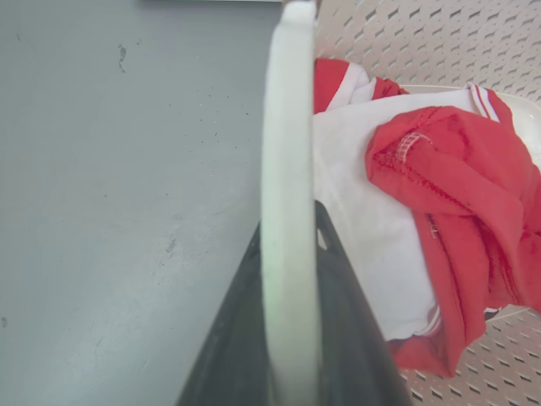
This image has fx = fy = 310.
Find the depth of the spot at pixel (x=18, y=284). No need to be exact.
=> The camera is 17 inches from the spot at pixel (x=18, y=284).
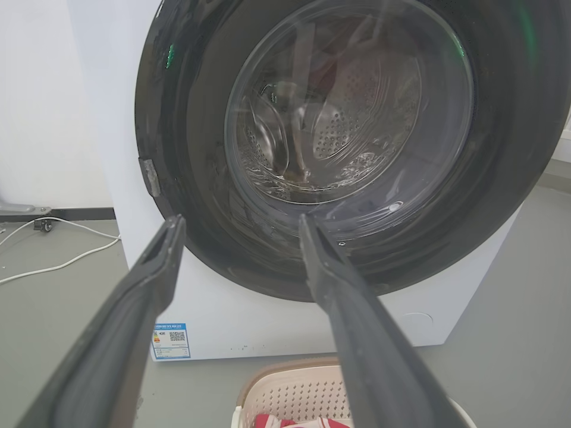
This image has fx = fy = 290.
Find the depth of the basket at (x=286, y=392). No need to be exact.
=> The camera is 19 inches from the basket at (x=286, y=392).
